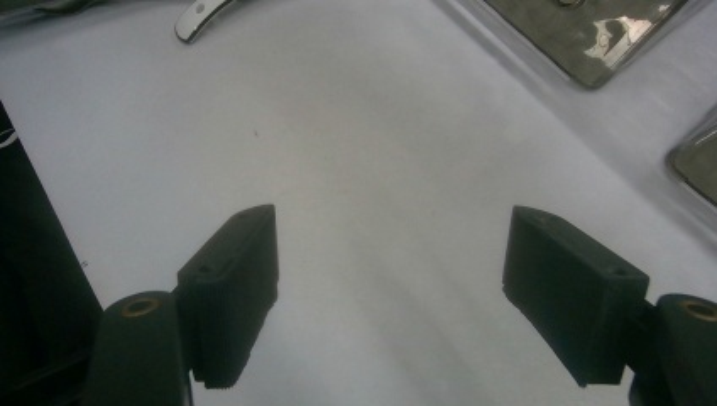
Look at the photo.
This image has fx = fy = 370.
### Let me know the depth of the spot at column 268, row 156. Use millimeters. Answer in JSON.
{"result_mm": 195}

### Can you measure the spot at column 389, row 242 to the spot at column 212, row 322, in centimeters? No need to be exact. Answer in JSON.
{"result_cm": 12}

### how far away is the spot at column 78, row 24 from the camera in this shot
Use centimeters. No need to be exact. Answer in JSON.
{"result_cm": 22}

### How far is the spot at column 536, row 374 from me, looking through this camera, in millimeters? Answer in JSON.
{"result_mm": 161}

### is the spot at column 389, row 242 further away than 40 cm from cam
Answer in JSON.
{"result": false}

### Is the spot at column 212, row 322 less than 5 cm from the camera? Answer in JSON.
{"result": false}

